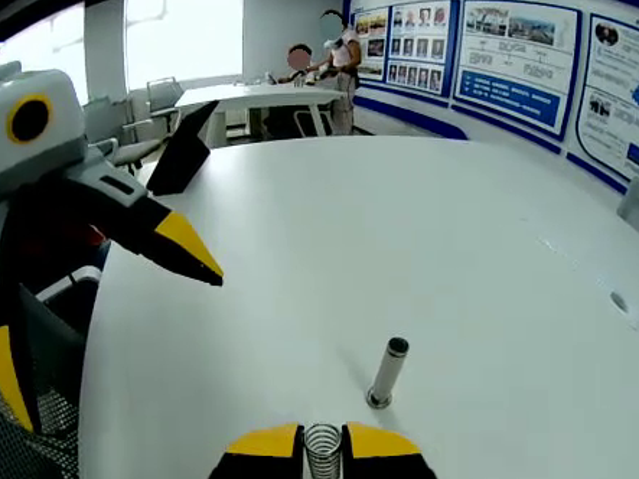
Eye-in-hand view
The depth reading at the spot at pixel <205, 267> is 15.6 cm.
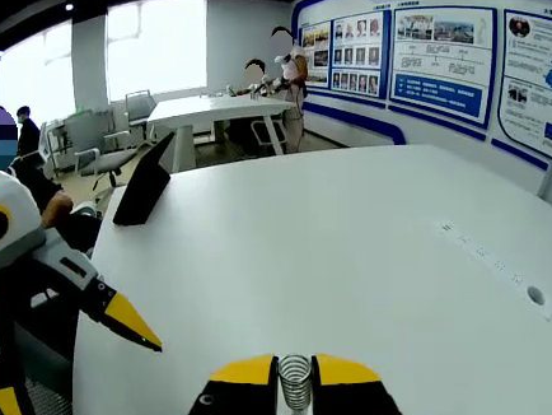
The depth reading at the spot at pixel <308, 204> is 49.9 cm.
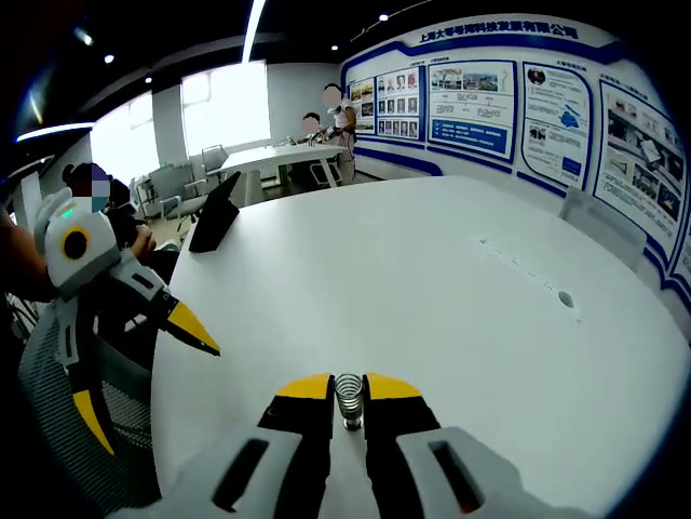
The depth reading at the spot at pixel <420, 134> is 247.5 cm.
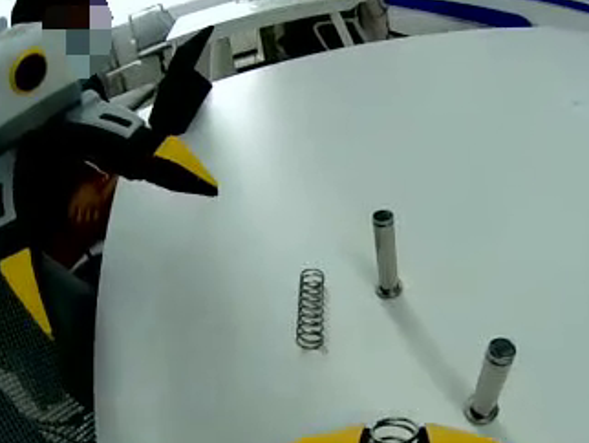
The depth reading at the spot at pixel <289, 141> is 42.9 cm.
